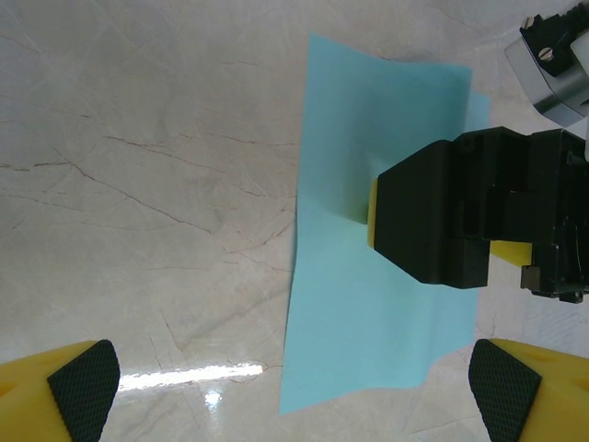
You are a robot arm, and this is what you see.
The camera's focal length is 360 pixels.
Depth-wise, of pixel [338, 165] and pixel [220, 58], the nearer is pixel [220, 58].
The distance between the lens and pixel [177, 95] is 144 mm.
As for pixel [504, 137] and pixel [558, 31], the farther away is pixel [558, 31].
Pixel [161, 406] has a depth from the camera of 153 mm.
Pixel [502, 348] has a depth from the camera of 80 mm.
